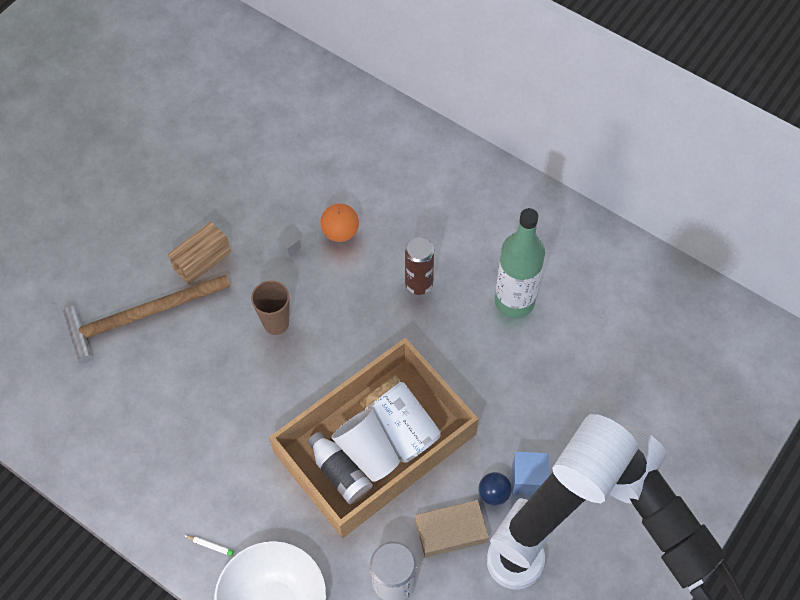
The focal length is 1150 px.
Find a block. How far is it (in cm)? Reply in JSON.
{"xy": [199, 252], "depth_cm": 215.4}
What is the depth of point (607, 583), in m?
1.916
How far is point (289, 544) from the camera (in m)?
1.892
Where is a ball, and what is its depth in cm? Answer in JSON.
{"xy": [495, 488], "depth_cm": 193.6}
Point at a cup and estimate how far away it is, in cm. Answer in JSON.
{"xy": [270, 302], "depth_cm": 212.2}
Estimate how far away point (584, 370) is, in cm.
209.6
